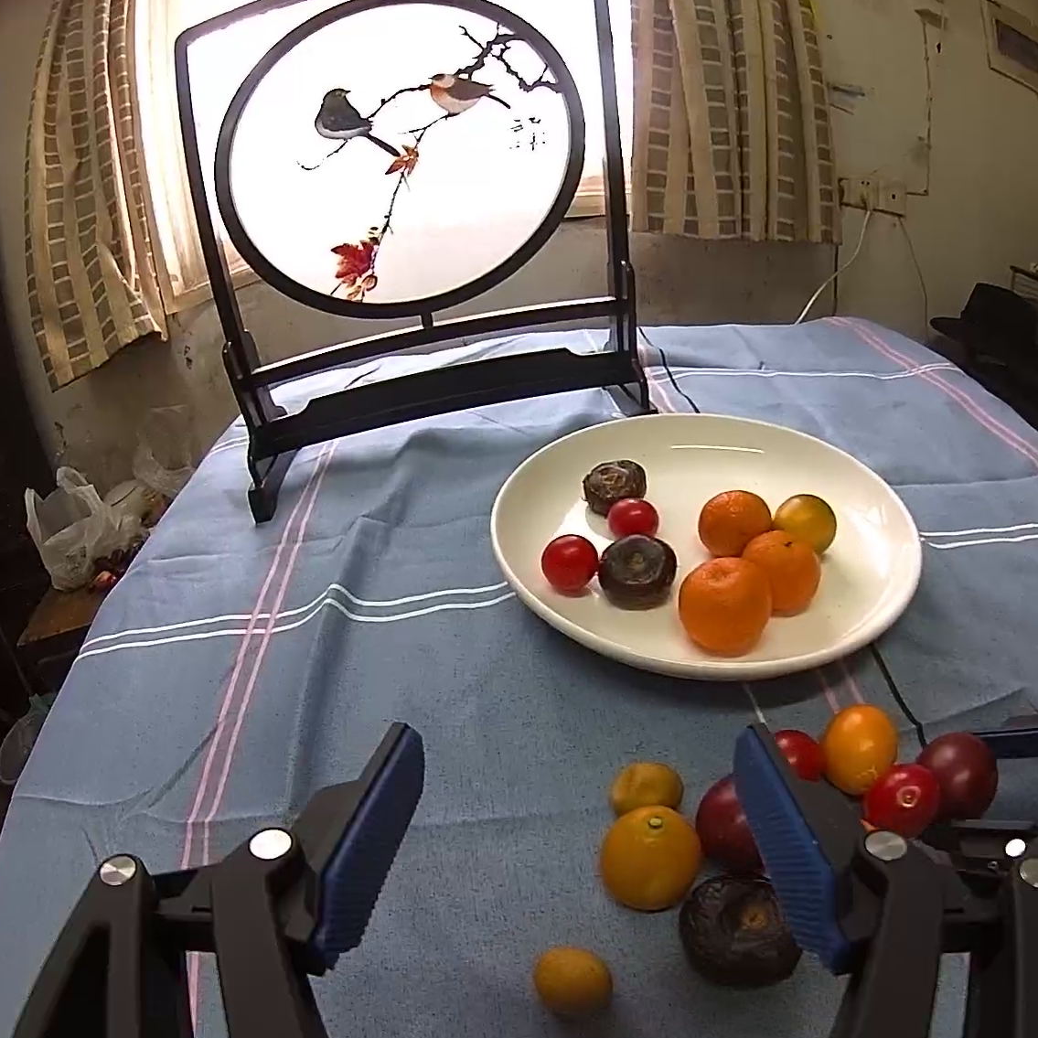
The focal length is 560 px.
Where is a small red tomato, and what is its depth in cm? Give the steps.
Position in the image: (567, 562)
Edges: (569, 535), (569, 593)
Size in the image = 593 - 535 = 58 px
Real size ~ 3.0 cm
Depth = focal length * real size / size in the image = 560 * 3.0 / 58 = 29.0 cm
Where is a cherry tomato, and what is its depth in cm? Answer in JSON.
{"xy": [633, 517], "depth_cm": 33.2}
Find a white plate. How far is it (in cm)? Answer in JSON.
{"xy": [694, 459], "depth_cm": 40.2}
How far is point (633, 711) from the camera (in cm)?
25.8
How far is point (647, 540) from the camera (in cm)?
30.1
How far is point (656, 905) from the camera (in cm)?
17.4
